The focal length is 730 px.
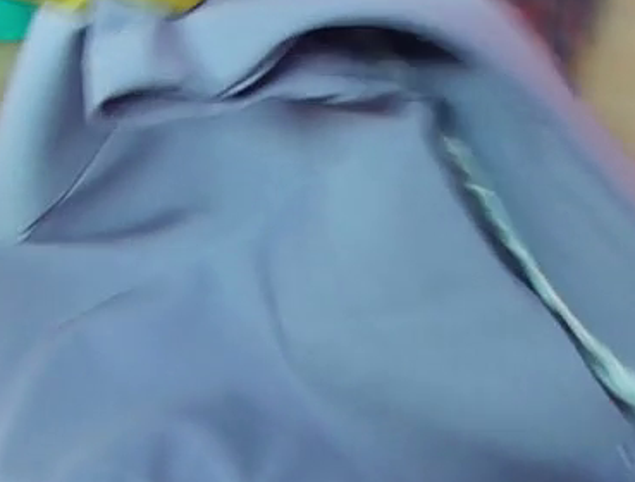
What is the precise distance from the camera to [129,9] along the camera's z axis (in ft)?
0.479

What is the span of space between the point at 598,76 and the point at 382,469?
11.02 inches

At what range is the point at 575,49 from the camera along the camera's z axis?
389mm

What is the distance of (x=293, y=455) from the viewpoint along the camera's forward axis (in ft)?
0.901

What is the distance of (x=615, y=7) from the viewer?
1.486 feet

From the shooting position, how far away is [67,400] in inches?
11.89

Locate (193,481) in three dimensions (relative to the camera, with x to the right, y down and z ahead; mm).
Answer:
(-50, 93, 274)

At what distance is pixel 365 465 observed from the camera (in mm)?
268

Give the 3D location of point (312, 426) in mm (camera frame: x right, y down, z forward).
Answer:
(-2, 72, 279)

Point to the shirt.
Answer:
(327,341)

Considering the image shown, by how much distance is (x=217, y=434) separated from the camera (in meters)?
0.283

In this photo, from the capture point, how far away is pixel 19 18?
48.3 cm
